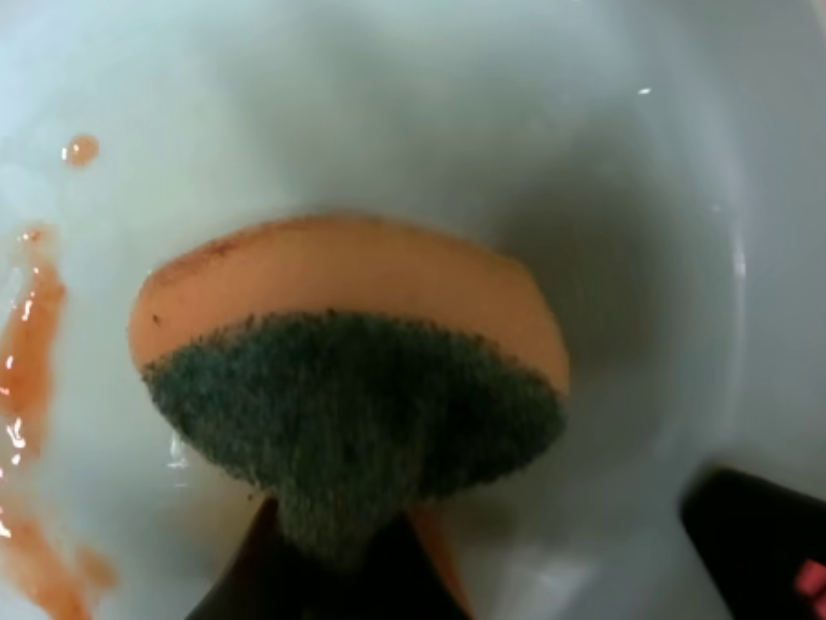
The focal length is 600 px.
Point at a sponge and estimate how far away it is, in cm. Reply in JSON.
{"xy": [347, 353], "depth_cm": 7.0}
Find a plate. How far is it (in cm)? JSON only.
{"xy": [593, 112], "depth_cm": 9.6}
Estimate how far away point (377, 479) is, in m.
0.07
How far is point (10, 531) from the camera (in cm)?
8.7
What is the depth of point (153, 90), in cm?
7.8
